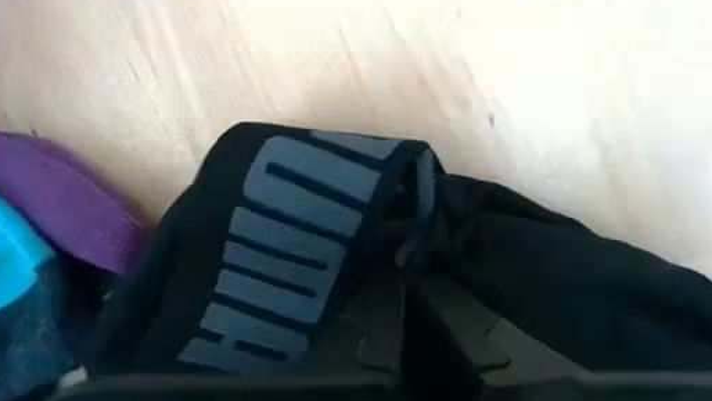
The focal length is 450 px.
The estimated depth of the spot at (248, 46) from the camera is 4.3 inches.
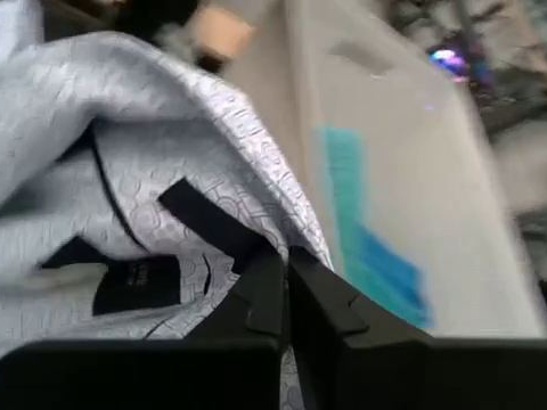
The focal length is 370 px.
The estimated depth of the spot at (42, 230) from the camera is 4.9 inches.
